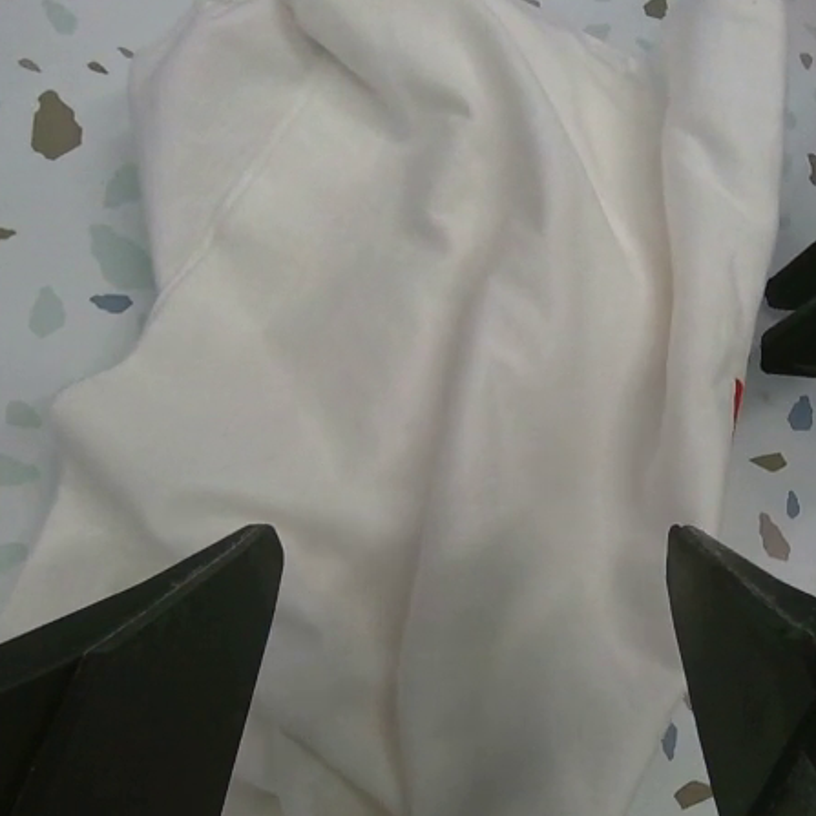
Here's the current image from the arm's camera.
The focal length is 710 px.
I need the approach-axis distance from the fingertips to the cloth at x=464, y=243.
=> 9.1 centimetres
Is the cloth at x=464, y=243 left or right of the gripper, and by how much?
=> 0.4 centimetres to the left
